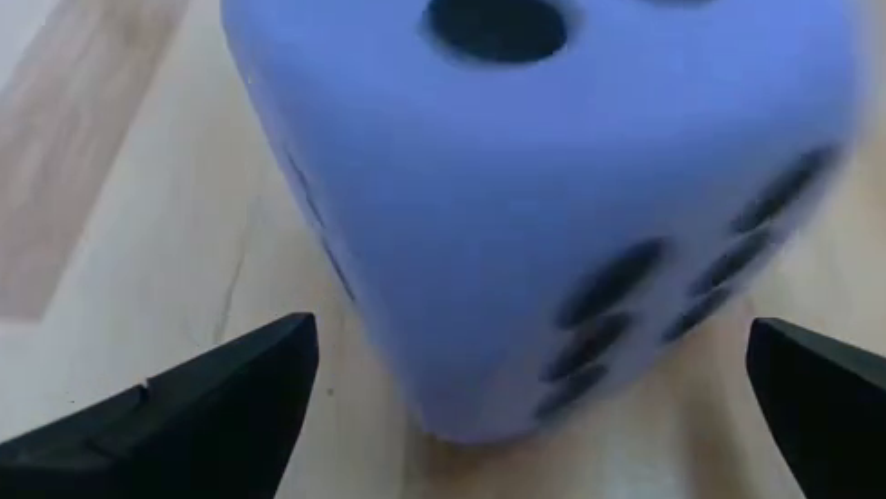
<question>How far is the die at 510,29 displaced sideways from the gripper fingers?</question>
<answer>Centering the tool tip on the die at 510,29 calls for a sideways translation of 7 mm left.</answer>
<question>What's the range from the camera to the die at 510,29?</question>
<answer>The camera depth at the die at 510,29 is 70 mm.</answer>
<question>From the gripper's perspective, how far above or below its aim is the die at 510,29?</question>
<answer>To line the gripper up with the die at 510,29 in its own frame, it must move 54 mm up.</answer>
